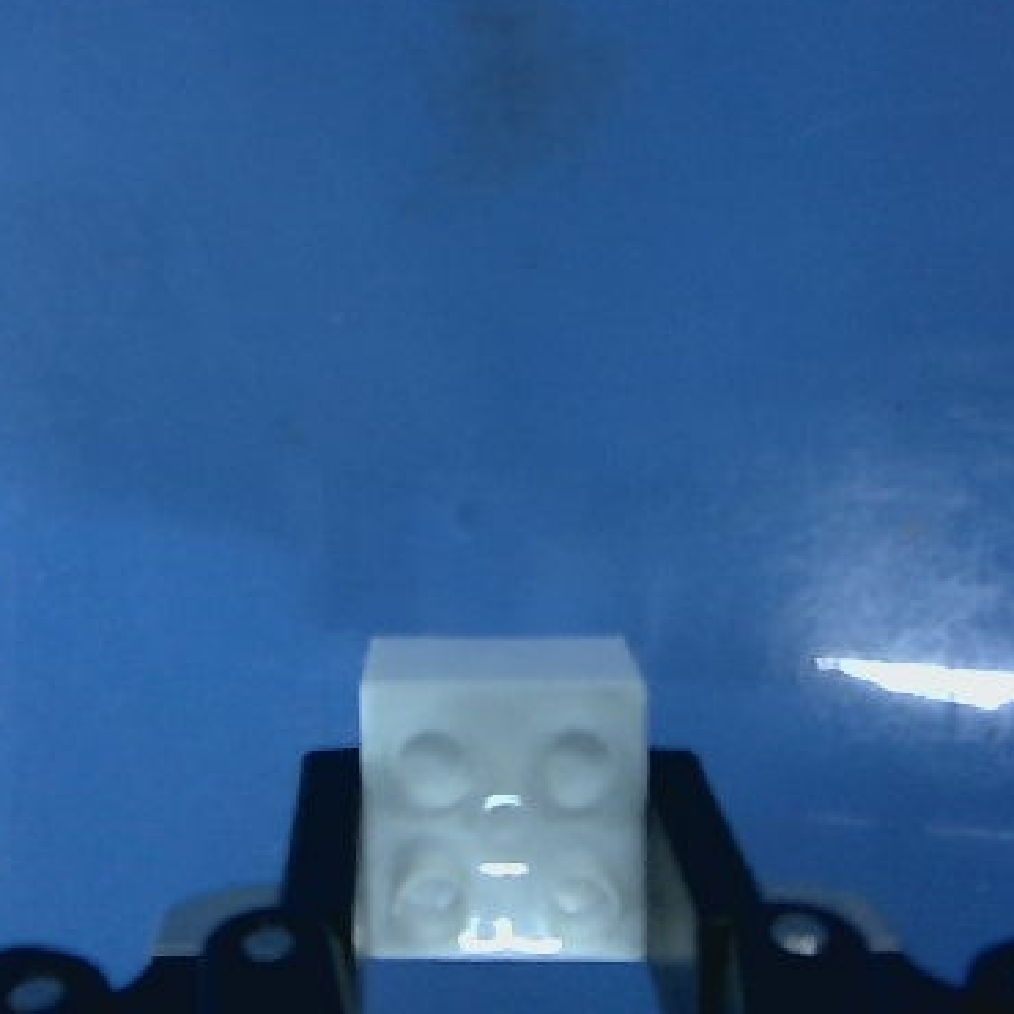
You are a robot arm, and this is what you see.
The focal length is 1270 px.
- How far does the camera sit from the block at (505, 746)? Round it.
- Approx. 5 inches
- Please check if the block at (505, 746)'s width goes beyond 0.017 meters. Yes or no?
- Yes
